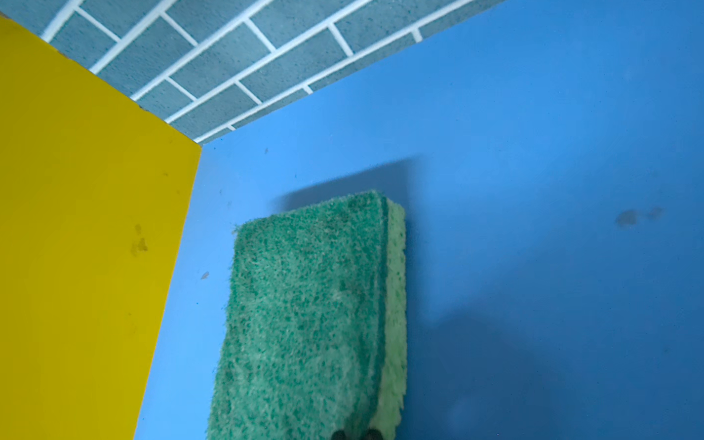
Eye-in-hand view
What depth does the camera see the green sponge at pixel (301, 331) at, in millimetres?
Around 107 millimetres
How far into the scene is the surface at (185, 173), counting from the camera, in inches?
Around 8.9 inches
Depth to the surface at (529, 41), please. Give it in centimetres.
Around 12.9 centimetres
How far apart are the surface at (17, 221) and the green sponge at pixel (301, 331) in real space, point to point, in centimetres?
Around 14.5 centimetres
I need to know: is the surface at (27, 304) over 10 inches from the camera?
No
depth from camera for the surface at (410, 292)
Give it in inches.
Around 4.6 inches
